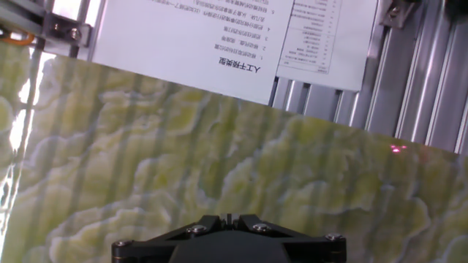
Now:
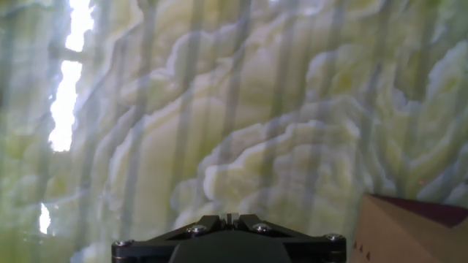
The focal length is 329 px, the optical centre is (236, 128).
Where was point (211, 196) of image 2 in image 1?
[56, 260]
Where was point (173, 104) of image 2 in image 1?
[32, 188]
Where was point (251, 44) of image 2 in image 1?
[95, 148]
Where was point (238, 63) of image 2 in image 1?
[84, 161]
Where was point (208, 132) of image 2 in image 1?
[57, 211]
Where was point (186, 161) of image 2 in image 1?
[39, 232]
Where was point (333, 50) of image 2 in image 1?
[156, 157]
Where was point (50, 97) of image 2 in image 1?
out of view
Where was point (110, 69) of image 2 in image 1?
out of view
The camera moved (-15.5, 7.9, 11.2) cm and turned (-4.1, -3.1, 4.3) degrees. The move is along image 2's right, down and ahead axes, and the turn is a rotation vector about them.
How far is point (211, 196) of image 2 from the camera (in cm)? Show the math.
In image 1: (56, 260)
Lens distortion: small
With the camera's turn undone = (56, 260) rotated by (4.1, 3.1, -4.3) degrees = (92, 242)
Disparity in x = 92 - 211 = -119 px
Pixels from centre = 92 - 236 = -144 px
Depth = (focal length · move right - pixels from centre · move ahead) / disparity = (329 · (-15.5) - (-144) · 11.2) / (-119) = (-5099.5 - (-1612.8)) / (-119) = -3486.7 / (-119) = 29.3 cm
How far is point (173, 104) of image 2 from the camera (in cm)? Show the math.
In image 1: (32, 188)
Lens distortion: small
With the camera's turn undone = (32, 188) rotated by (4.1, 3.1, -4.3) degrees = (62, 176)
Disparity in x = 62 - 173 = -111 px
Pixels from centre = 62 - 236 = -174 px
Depth = (focal length · move right - pixels from centre · move ahead) / disparity = (329 · (-15.5) - (-174) · 11.2) / (-111) = (-5099.5 - (-1948.8)) / (-111) = -3150.7 / (-111) = 28.4 cm
